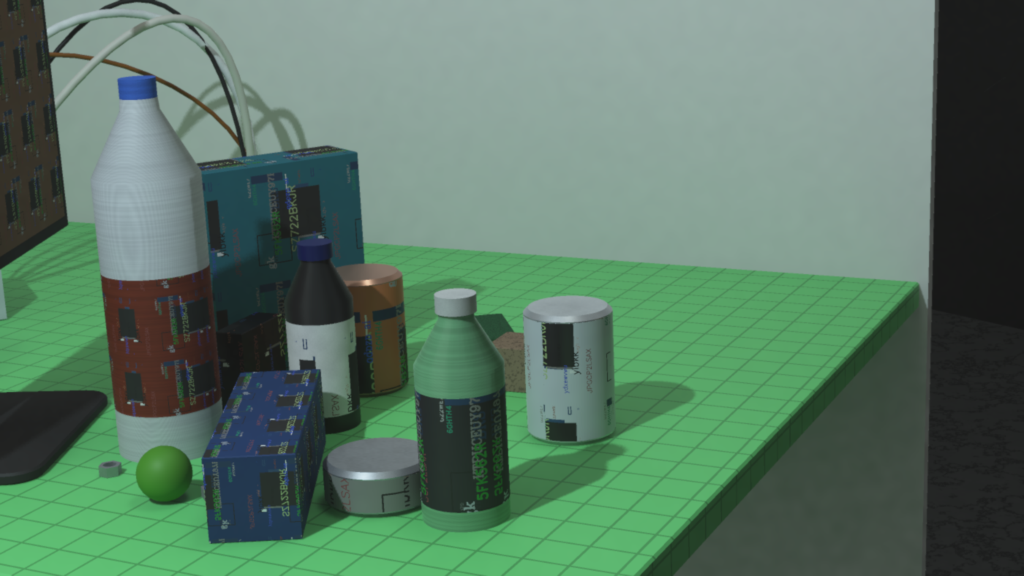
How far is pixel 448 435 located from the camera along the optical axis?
1.138 metres

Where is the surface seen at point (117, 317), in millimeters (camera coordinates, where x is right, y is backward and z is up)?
(-318, -1298, -24)

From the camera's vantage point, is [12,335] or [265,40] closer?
[12,335]

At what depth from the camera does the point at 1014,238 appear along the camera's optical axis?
15.542ft

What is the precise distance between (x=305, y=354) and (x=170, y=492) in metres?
0.189

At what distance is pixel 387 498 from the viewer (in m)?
1.182

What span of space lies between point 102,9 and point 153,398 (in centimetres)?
70.2

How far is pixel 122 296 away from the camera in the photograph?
129.0cm

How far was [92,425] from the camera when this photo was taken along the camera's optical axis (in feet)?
4.675

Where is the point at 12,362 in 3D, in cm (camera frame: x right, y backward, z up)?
(-50.5, -163.0, -7.5)

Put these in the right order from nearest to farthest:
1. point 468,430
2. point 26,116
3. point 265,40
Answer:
point 468,430
point 26,116
point 265,40

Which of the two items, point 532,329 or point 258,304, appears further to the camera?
point 258,304

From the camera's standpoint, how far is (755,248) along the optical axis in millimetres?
1868

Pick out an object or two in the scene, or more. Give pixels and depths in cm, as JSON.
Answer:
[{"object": "box", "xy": [249, 349], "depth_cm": 142.4}, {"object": "can", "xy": [569, 370], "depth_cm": 130.2}]

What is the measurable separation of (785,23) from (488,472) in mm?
832

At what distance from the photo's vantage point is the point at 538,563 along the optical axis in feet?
3.597

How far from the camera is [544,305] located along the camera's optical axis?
1332 mm

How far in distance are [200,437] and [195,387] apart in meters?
0.043
